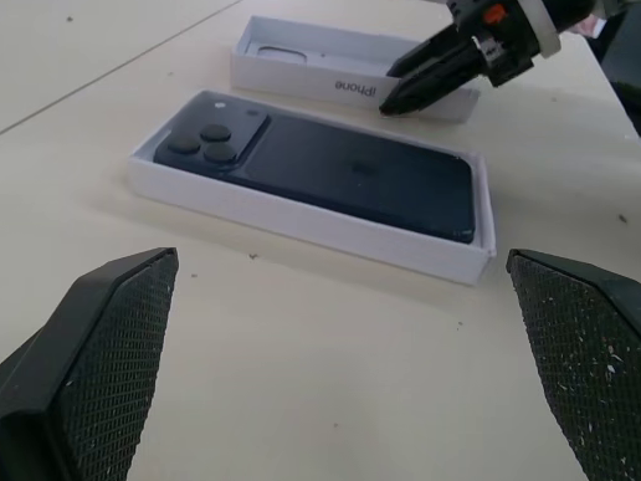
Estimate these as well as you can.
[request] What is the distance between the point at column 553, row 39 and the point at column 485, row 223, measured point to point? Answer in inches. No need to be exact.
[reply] Straight line: 5 inches.
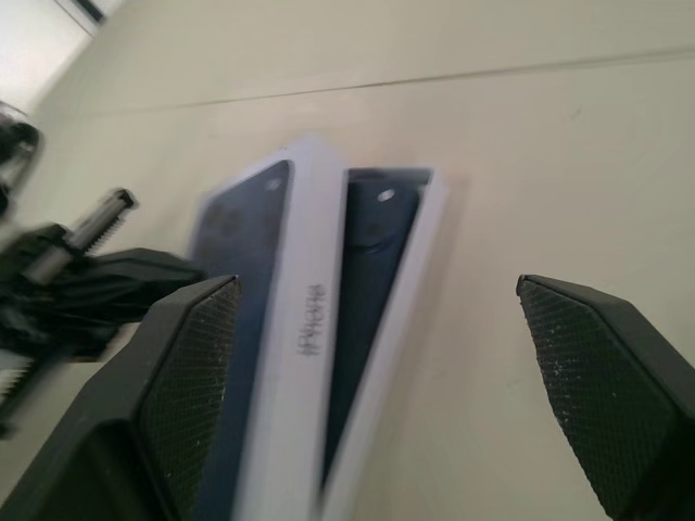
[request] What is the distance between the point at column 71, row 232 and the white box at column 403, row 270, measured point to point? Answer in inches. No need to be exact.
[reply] Straight line: 6 inches.
